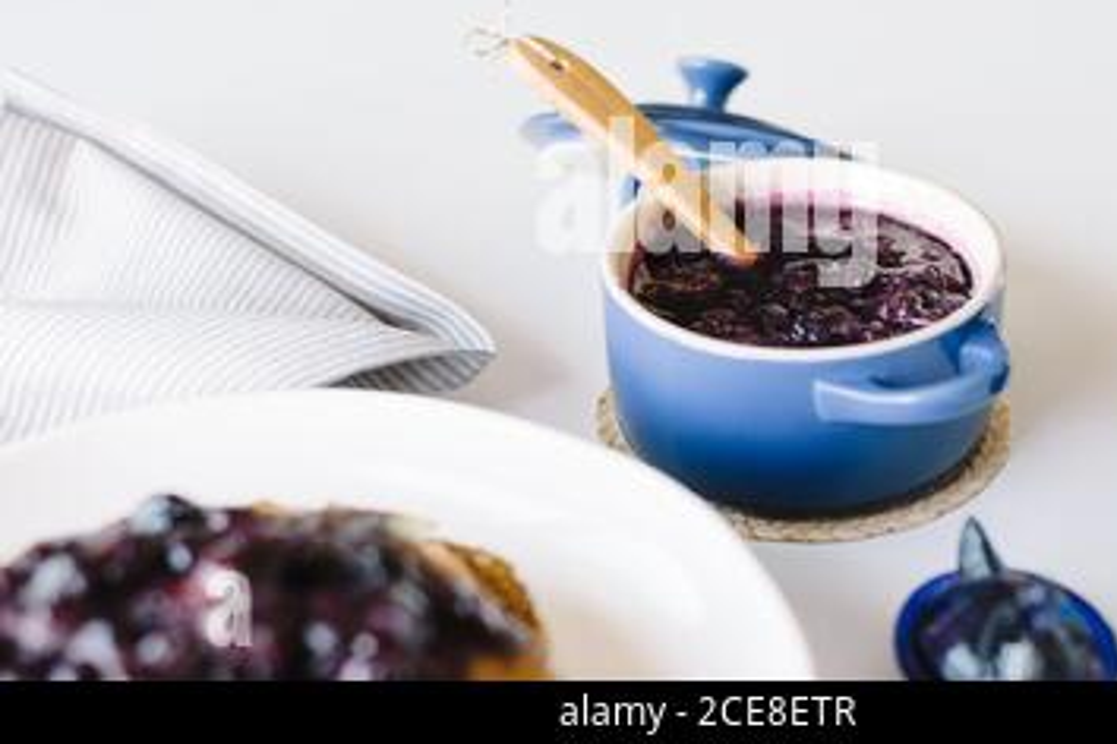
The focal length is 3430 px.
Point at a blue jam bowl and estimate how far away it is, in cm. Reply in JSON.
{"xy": [809, 392], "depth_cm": 85.7}
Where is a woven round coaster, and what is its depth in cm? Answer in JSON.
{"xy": [866, 518], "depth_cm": 88.8}
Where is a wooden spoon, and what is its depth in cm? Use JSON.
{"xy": [629, 140], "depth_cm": 90.8}
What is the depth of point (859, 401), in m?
0.853
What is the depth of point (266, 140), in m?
1.070
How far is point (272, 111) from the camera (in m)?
1.087
